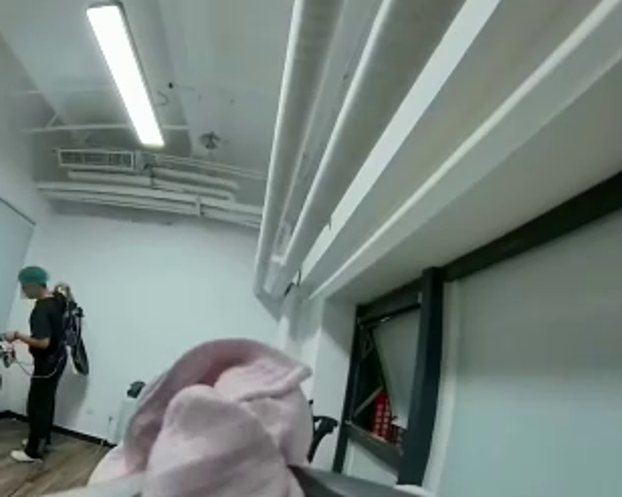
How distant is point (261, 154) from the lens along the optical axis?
10.712 feet

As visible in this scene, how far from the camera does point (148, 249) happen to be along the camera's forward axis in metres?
3.274

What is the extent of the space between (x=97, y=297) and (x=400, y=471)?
3421 millimetres

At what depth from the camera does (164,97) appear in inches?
100.69

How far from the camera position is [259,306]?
332.4 cm

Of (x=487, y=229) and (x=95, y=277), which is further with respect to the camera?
(x=95, y=277)

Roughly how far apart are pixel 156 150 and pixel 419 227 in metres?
3.096

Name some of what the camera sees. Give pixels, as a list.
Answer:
- pink cloth [219, 495]

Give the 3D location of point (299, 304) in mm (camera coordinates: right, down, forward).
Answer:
(-104, 555, 3054)

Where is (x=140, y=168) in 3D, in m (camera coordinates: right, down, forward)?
(-1.737, -0.907, 2.905)

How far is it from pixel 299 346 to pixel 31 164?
3.741 meters

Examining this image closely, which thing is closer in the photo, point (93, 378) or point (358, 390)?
point (358, 390)

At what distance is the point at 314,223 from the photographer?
5.304 feet

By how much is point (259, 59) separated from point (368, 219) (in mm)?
1636

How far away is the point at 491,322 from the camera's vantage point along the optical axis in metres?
1.107

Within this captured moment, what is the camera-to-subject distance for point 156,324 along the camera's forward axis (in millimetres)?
2990

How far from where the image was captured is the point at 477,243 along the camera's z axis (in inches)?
45.98
